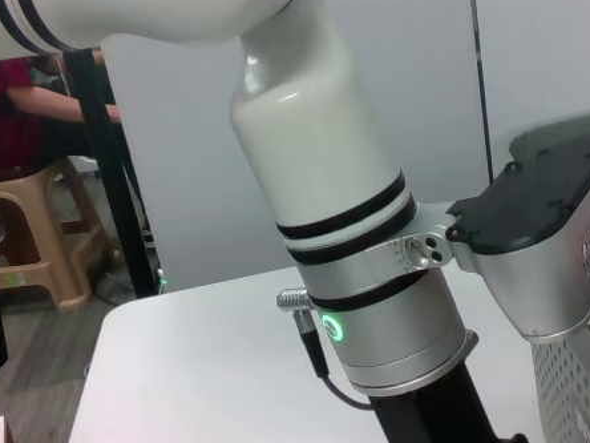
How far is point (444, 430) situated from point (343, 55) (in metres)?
0.167

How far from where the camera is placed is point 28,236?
8.315ft

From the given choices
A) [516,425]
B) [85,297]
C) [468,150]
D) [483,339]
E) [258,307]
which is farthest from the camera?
[85,297]

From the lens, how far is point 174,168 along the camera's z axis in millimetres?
853

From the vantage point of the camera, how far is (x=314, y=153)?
32.7 centimetres

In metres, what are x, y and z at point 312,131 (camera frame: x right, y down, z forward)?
(0.007, -0.037, 0.325)

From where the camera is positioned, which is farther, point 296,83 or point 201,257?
point 201,257

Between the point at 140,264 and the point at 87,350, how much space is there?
98.1 centimetres

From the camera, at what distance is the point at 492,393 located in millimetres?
558

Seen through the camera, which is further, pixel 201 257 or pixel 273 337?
pixel 201 257

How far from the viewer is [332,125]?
0.326 meters

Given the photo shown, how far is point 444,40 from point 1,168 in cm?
183.4

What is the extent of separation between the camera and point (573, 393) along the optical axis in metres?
0.368

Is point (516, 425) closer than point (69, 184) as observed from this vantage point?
Yes

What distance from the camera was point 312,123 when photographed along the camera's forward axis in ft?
1.066

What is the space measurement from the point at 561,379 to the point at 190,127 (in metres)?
0.533

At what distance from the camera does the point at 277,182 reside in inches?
13.31

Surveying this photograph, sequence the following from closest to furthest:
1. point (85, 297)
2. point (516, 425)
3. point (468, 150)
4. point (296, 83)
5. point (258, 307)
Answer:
point (296, 83)
point (516, 425)
point (258, 307)
point (468, 150)
point (85, 297)

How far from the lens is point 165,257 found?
0.894 meters

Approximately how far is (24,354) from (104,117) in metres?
1.240

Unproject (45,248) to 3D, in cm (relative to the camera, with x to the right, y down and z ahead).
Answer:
(-72.9, 7.7, 239.6)

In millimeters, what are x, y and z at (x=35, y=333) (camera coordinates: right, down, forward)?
(-735, 315, 2330)

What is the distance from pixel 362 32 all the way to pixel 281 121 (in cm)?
52.6
